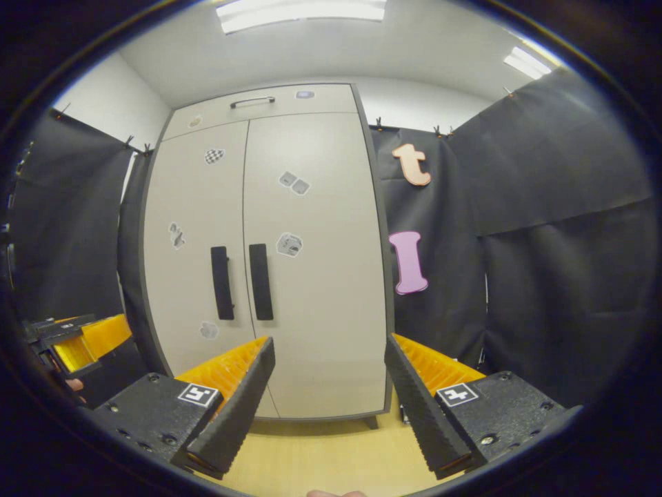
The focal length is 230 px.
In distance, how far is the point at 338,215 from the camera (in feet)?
1.302

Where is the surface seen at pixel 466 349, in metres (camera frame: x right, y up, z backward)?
(0.752, -0.624, -0.926)

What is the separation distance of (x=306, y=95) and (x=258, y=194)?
1.060 feet

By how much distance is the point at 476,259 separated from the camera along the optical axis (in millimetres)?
948

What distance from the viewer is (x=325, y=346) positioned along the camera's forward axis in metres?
0.383

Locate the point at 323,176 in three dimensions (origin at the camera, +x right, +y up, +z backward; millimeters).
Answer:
(-15, 157, -401)

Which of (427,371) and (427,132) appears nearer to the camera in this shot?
(427,371)

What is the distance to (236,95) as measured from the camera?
1.336ft

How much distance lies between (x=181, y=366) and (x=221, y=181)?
0.478 meters

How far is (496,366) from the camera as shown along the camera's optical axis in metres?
0.797

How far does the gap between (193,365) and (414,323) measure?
2.969 ft

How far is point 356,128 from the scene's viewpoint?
0.415 meters

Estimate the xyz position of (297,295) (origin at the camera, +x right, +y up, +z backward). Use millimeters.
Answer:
(-60, -95, -384)

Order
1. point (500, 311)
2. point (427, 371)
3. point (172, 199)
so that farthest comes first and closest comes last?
point (500, 311) > point (172, 199) > point (427, 371)

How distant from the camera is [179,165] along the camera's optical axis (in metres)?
0.379

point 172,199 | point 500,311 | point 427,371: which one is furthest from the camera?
point 500,311

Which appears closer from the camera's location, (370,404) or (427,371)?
(427,371)

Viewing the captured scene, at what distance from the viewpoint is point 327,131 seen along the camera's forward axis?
0.411m

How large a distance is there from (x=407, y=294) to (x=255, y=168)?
2.743ft

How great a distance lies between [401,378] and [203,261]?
1.300ft

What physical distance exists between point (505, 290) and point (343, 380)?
3.003 feet

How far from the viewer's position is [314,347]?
0.381m
